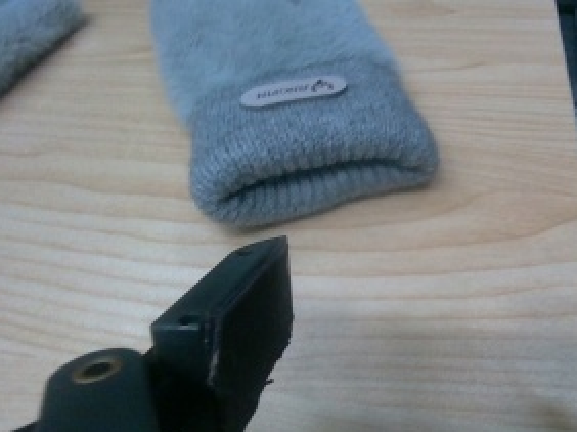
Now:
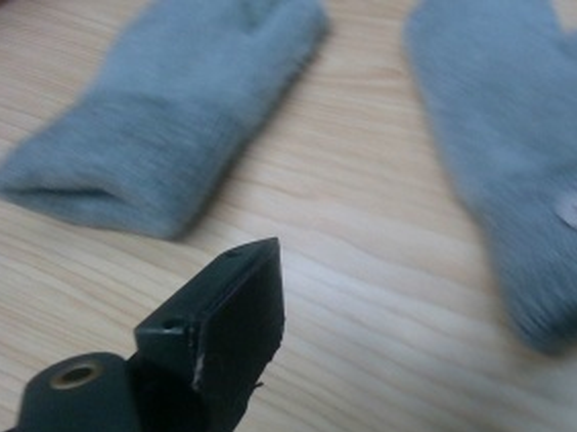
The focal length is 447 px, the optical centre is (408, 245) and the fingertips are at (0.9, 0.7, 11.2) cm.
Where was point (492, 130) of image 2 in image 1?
[205, 59]
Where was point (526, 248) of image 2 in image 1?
[207, 132]
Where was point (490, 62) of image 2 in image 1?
[204, 4]
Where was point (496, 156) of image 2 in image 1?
[207, 79]
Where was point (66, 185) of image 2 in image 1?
out of view
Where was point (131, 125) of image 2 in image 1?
out of view
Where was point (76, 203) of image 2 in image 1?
out of view
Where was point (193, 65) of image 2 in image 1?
out of view
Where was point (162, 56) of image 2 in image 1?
out of view
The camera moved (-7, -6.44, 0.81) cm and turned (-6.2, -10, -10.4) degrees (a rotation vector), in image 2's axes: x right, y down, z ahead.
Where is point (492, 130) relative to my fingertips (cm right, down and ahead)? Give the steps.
Match in image 1: (205, 59)
Lens distortion: small
Without the rotation = (205, 59) rotated by (6.2, 10, 10.4) degrees = (325, -15)
Parallax in x = 325 − 492 = -167 px
Pixels from centre = 325 − 408 = -83 px
Depth = (focal length × move right − pixels from centre × move ahead) / parallax = (447 × (-7) − (-83) × 0.81) / (-167) = (-3129 − (-67.23)) / (-167) = -3061.77 / (-167) = 18.3 cm
Right of the camera = (x − centre x) × depth / focal length = (492 − 408) × 18.3 / 447 = 3.4 cm
Down from the camera = (y − centre y) × depth / focal length = (130 − 245) × 18.3 / 447 = -4.7 cm
From the fingertips = (right, down, depth) − fingertips = (3.4, -4.7, 18.3) − (0.9, 0.7, 11.2) = (2.5, -5.4, 7.1) cm
Between the fingers? no
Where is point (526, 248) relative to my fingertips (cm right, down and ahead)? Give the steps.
Match in image 1: (207, 132)
Lens distortion: small
Without the rotation = (207, 132) rotated by (6.2, 10, 10.4) degrees = (316, 60)
Parallax in x = 316 − 526 = -210 px
Pixels from centre = 316 − 408 = -92 px
Depth = (focal length × move right − pixels from centre × move ahead) / parallax = (447 × (-7) − (-92) × 0.81) / (-210) = (-3129 − (-74.52)) / (-210) = -3054.48 / (-210) = 14.5 cm
Right of the camera = (x − centre x) × depth / focal length = (526 − 408) × 14.5 / 447 = 3.8 cm
Down from the camera = (y − centre y) × depth / focal length = (248 − 245) × 14.5 / 447 = 0.1 cm
From the fingertips = (right, down, depth) − fingertips = (3.8, 0.1, 14.5) − (0.9, 0.7, 11.2) = (2.9, -0.6, 3.3) cm
Between the fingers? no
